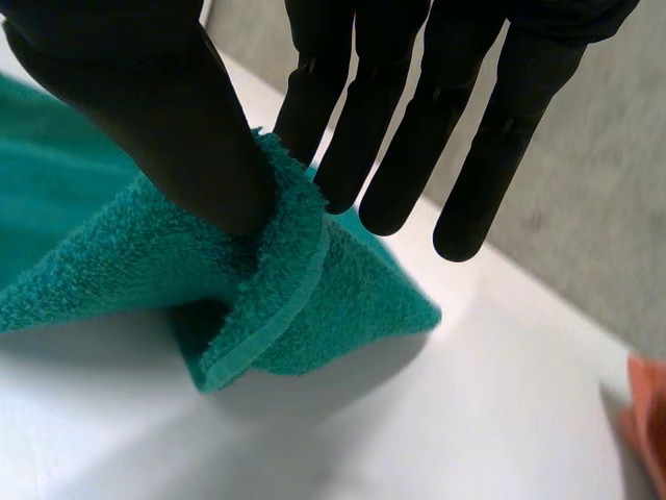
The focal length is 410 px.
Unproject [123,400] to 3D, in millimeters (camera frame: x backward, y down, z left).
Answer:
(-192, 73, 97)

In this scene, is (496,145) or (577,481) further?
(577,481)

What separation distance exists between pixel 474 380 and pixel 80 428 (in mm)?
265

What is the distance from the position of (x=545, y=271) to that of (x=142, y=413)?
590 millimetres

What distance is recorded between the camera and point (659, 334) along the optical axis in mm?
555

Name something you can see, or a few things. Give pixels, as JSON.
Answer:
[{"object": "towel", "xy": [105, 271]}]

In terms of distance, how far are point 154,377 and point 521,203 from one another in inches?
22.47

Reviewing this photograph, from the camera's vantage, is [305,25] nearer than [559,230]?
Yes

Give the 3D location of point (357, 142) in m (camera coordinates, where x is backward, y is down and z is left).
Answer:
(-0.131, -0.033, -0.009)

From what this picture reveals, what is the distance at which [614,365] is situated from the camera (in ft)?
1.50

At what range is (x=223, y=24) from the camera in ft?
2.88

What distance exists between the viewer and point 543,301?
520 mm

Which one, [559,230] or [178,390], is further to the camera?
[559,230]

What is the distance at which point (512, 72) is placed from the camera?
10.7 centimetres

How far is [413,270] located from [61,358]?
32.2 centimetres

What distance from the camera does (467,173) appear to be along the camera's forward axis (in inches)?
4.79

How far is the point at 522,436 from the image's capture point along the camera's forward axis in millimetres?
294

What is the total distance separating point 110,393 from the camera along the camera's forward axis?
7.58 inches
